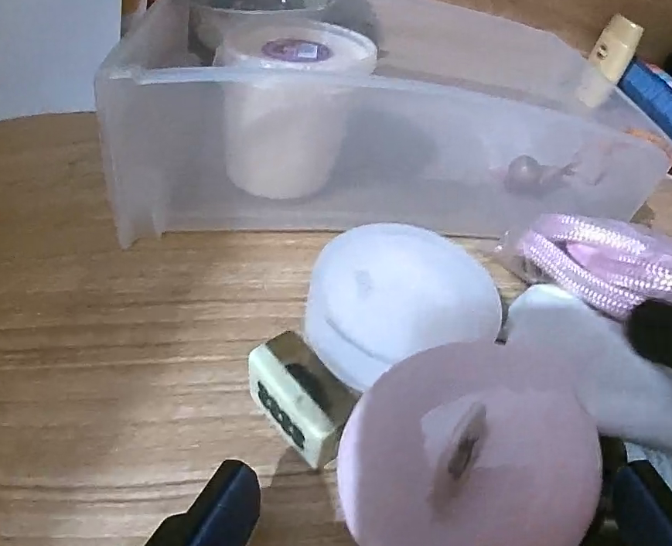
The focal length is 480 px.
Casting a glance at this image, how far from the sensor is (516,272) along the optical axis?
0.686ft

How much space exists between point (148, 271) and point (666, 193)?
14.45 inches

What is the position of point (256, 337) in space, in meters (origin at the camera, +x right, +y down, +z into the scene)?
(-0.028, 0.022, 0.166)

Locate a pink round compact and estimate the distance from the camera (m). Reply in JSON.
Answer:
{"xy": [471, 482], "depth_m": 0.081}

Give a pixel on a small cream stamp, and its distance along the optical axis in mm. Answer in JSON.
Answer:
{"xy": [292, 396], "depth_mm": 126}

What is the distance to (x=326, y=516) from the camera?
0.408 ft

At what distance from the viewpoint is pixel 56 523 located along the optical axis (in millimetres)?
110

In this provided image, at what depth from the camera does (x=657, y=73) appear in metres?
0.345

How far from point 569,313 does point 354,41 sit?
0.147 metres

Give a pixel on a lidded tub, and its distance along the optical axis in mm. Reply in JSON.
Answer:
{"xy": [288, 98], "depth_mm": 153}

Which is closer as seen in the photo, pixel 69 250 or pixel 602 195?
pixel 69 250

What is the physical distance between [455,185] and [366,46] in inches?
2.92

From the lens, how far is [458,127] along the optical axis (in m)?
0.170

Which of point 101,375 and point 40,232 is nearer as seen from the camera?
point 101,375

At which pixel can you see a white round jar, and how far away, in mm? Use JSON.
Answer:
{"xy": [401, 299], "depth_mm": 148}

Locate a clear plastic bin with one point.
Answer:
[188,92]

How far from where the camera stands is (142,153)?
15.9 cm

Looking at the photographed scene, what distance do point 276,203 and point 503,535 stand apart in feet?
0.491

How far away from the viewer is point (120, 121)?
14.6 centimetres

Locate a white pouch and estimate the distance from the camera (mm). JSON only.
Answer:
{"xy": [598, 354], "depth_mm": 127}

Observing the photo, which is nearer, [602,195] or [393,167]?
[393,167]

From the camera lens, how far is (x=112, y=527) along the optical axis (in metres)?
0.113

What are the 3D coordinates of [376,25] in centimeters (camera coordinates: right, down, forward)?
(1.8, -16.1, 27.9)
